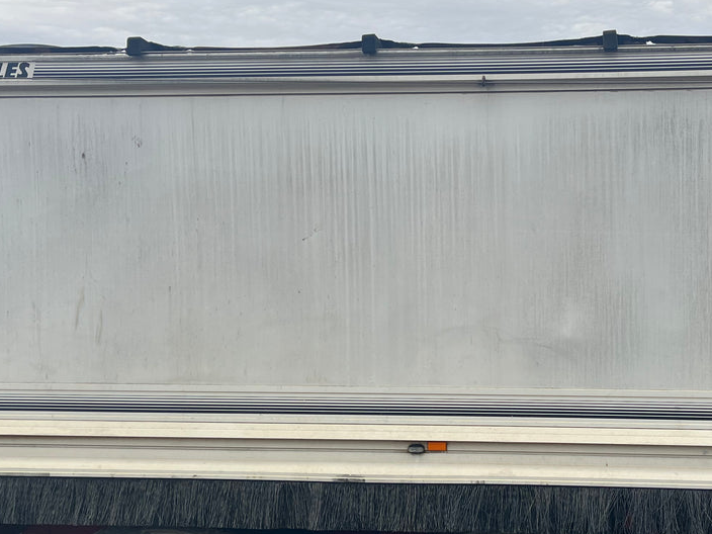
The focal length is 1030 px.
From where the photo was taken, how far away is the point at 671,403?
157 inches

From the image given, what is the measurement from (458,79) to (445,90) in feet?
0.24

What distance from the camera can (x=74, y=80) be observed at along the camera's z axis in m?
4.59

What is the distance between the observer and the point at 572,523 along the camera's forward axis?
3960 millimetres

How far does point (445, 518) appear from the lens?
160 inches

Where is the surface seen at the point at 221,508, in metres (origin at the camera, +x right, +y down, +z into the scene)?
(-0.55, 0.99, 4.28)

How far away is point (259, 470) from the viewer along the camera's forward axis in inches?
168

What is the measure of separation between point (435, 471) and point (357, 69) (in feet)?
5.49

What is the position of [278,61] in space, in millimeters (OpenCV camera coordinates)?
(-306, -842, 4437)

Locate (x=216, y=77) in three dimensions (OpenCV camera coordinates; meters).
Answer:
(-0.56, -0.77, 4.46)

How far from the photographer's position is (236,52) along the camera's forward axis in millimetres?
4481

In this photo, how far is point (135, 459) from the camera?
4.42m

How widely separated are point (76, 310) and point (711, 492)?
107 inches

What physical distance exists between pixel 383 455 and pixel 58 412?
1.40 meters

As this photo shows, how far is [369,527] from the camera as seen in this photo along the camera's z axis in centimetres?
415

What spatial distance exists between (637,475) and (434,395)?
0.88 m

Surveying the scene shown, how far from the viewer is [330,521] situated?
4176mm

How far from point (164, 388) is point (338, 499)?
873mm
